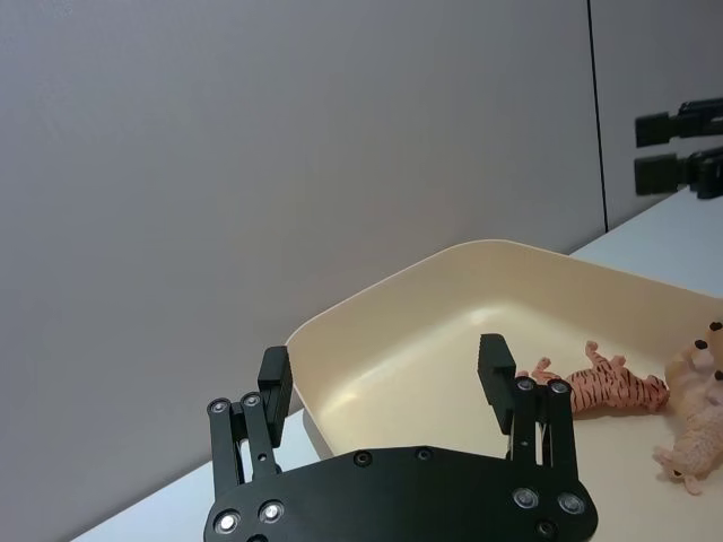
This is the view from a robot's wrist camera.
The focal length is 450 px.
<question>Tell me the distance from the viewpoint to the surface at (x=374, y=42).</question>
<answer>14.5 in.</answer>
<question>Which is nearer in depth, the surface at (x=28, y=515) or the surface at (x=681, y=26)?</question>
<answer>The surface at (x=28, y=515).</answer>
<question>How much distance lies between the surface at (x=681, y=26) and the surface at (x=347, y=312), point to point?</question>
<answer>20.8 in.</answer>
